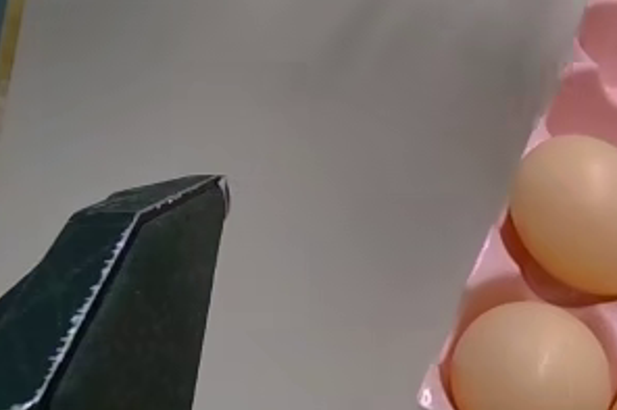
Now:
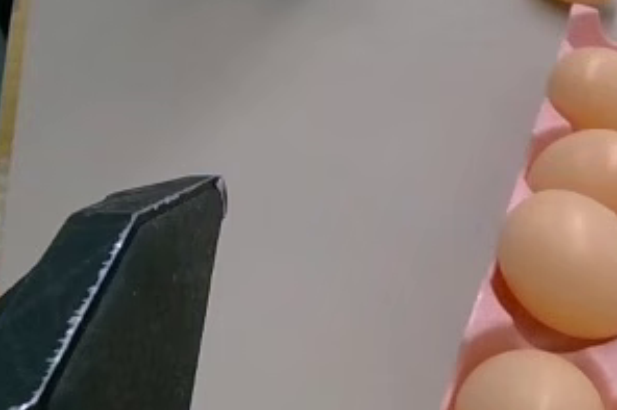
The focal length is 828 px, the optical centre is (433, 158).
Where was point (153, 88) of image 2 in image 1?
[161, 10]
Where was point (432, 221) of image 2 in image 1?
[445, 163]
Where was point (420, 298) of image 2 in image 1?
[426, 242]
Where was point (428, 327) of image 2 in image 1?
[433, 273]
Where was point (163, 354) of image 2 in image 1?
on the gripper
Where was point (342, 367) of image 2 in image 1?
[340, 309]
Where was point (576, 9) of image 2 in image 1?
out of view
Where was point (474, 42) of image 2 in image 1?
out of view
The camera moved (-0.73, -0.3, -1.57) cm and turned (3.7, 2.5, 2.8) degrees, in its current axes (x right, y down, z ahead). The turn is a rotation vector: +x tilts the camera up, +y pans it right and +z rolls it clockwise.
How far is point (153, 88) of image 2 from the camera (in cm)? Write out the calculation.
Match in image 1: (161, 10)
Lens distortion: small
With the camera's turn undone = (161, 10) rotated by (-3.7, -2.5, -2.8) degrees = (117, 77)
Shift in x = 117 - 153 = -36 px
Pixels from centre = 117 - 433 = -316 px
Depth = (focal length * move right - pixels from centre * move ahead) / shift = (828 * (-0.73) - (-316) * (-1.57)) / (-36) = (-604.44 - 496.12) / (-36) = -1100.56 / (-36) = 30.6 cm
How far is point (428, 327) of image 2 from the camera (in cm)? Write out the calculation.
Match in image 1: (433, 273)
Lens distortion: small
With the camera's turn undone = (433, 273) rotated by (-3.7, -2.5, -2.8) degrees = (404, 329)
Shift in x = 404 - 428 = -24 px
Pixels from centre = 404 - 433 = -29 px
Depth = (focal length * move right - pixels from centre * move ahead) / shift = (828 * (-0.73) - (-29) * (-1.57)) / (-24) = (-604.44 - 45.53) / (-24) = -649.97 / (-24) = 27.1 cm
